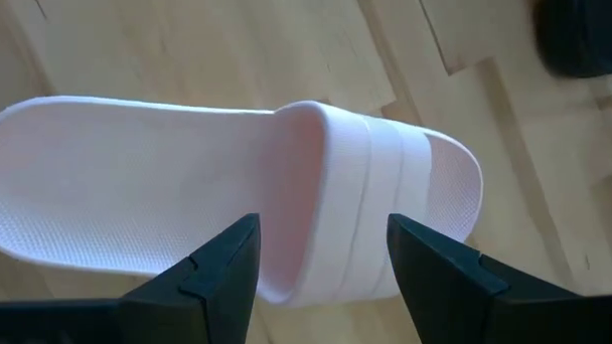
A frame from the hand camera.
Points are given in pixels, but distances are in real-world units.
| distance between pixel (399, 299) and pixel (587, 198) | 180 mm |
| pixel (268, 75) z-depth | 188 mm |
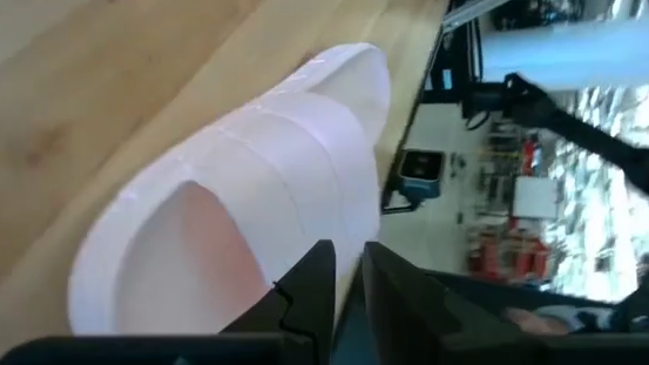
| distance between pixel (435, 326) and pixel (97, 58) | 136 mm |
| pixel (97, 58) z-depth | 130 mm |
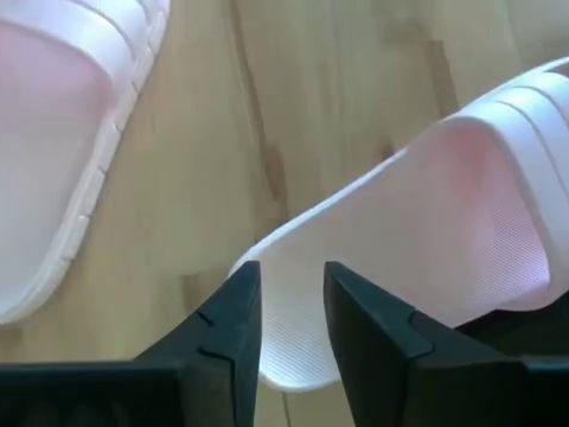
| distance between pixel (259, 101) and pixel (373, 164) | 76 mm |
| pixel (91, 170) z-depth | 203 mm |
